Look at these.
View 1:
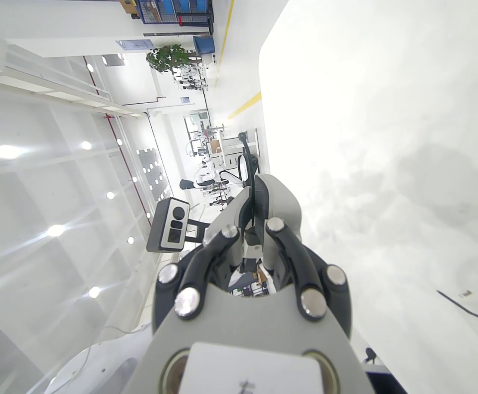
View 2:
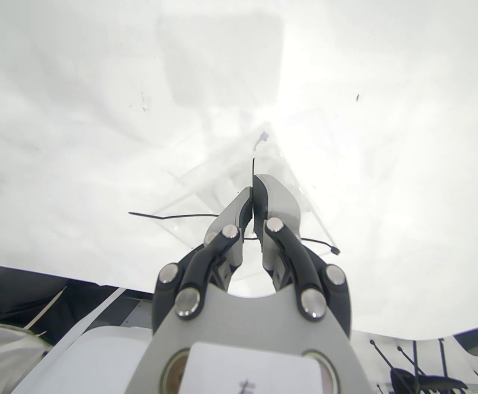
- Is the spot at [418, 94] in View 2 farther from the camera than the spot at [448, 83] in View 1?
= Nope.
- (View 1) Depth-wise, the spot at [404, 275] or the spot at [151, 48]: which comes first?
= spot at [404, 275]
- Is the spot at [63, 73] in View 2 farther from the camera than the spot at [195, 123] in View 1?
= Nope.
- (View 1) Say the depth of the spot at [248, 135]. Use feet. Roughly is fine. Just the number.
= 11
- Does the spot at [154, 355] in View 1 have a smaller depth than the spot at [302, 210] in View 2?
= Yep.
